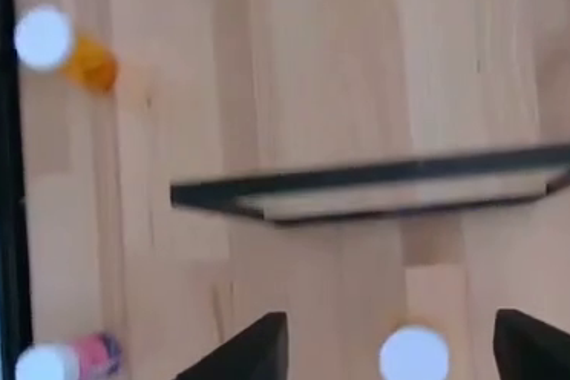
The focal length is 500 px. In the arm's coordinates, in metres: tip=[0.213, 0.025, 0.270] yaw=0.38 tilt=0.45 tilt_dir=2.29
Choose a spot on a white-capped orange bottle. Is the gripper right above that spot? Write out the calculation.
White-capped orange bottle: at (52, 46)
Going straight down, the gripper lands at: (420, 297)
Gap right in the picture ≈ -0.269 m
Gap up in the picture ≈ 0.188 m
Picture right, in the arm's axes = (cos(yaw), sin(yaw)) = (cos(0.38), sin(0.38)) = (0.929, 0.371)
Picture up, in the arm's axes = (-sin(yaw), cos(yaw)) = (-0.371, 0.929)
Move = gap right × picture right + gap up × picture up = -0.269 × (0.929, 0.371) + 0.188 × (-0.371, 0.929) = (-0.320, 0.075) m
Goal = tip + move = (0.213, 0.025) + (-0.320, 0.075) = (-0.107, 0.100) m
Length of the move = √((-0.320)² + 0.075²) = 0.329 m
Lined up (within 0.02 m)? 0.329 ≥ 0.02, so no
